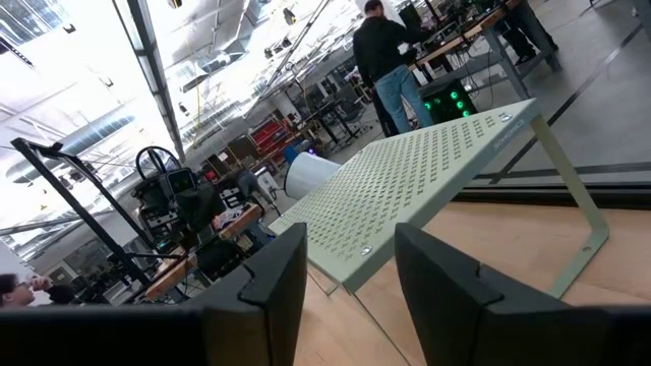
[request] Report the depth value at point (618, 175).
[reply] 1.585 m.
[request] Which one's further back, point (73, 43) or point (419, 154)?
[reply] Point (73, 43).
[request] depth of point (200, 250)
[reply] 0.713 m.
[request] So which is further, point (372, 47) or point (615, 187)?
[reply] Point (372, 47).
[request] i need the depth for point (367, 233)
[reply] 0.262 m.
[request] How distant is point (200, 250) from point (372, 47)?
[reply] 2.612 m.
